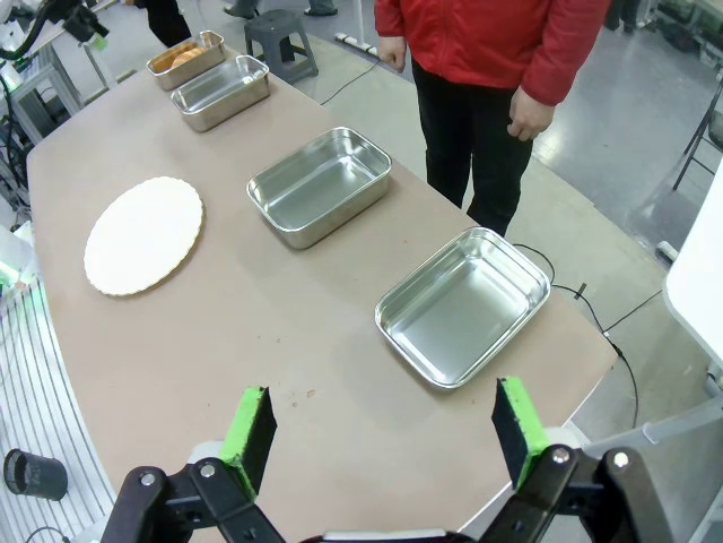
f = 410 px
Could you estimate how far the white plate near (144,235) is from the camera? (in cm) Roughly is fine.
In camera coordinates, the white plate near (144,235) has a depth of 58 cm.
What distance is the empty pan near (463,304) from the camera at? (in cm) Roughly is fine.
Seen from the camera, the empty pan near (463,304) lies at a depth of 49 cm.
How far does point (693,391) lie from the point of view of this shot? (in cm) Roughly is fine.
Along the camera's viewing axis, point (693,391) is 116 cm out.
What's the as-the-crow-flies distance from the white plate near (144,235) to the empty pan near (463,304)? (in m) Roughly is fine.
The white plate near (144,235) and the empty pan near (463,304) are 0.49 m apart.
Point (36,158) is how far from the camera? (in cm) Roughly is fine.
From where the picture was taken, point (36,158) is about 77 cm away.
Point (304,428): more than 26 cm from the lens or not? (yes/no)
Yes.
